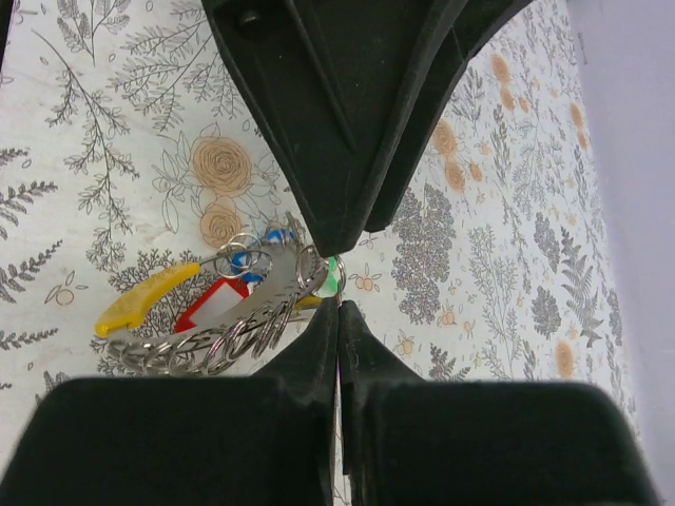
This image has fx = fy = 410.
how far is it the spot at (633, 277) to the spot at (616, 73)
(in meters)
Roughly 0.324 meters
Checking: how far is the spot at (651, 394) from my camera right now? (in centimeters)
Roughly 56.5 centimeters
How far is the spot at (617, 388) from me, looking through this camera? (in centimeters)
Roughly 53.2 centimeters
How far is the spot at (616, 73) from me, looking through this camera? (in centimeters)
Roughly 64.3 centimeters
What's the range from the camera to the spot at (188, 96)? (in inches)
Roughly 10.0 inches
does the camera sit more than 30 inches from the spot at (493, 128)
No
